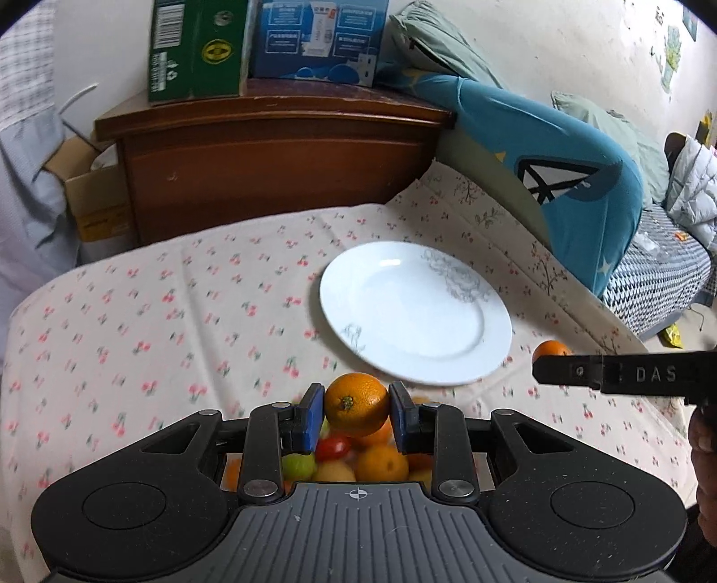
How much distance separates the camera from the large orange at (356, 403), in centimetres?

Depth: 13.5cm.

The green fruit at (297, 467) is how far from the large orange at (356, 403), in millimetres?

About 86mm, straight-line.

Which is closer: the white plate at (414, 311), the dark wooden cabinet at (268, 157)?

Pretty sure it's the white plate.

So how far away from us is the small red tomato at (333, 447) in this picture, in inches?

It's 8.3in away.

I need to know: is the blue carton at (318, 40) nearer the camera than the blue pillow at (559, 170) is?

no

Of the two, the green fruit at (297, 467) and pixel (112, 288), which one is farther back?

That's pixel (112, 288).

